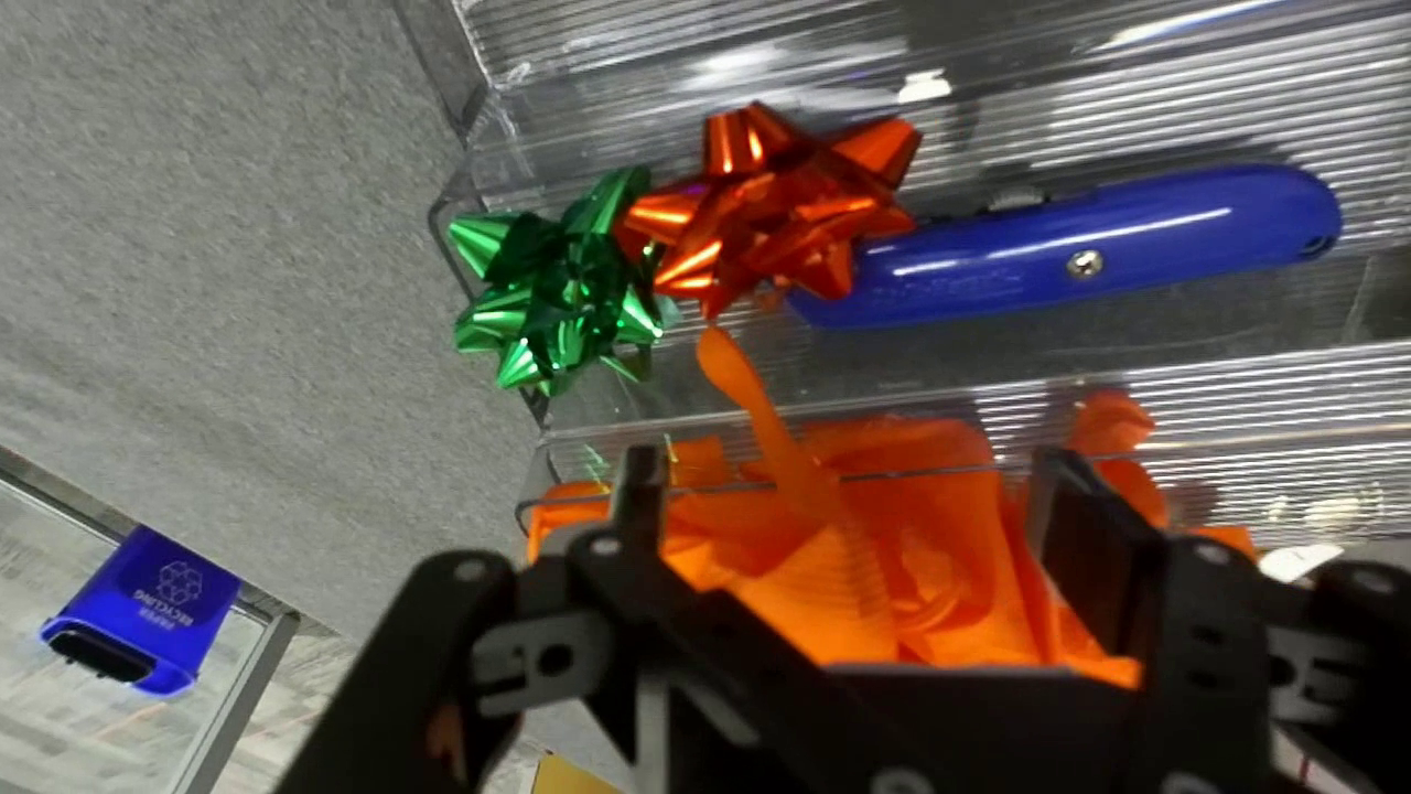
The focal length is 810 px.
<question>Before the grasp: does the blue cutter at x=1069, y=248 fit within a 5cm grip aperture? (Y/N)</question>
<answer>Y</answer>
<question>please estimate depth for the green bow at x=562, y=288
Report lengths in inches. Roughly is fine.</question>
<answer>8in</answer>
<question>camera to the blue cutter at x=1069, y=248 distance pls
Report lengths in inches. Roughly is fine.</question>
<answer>8in</answer>
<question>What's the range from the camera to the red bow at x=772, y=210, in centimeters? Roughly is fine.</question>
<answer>19cm</answer>
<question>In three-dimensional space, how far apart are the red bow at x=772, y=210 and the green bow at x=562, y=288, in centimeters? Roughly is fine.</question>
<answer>6cm</answer>
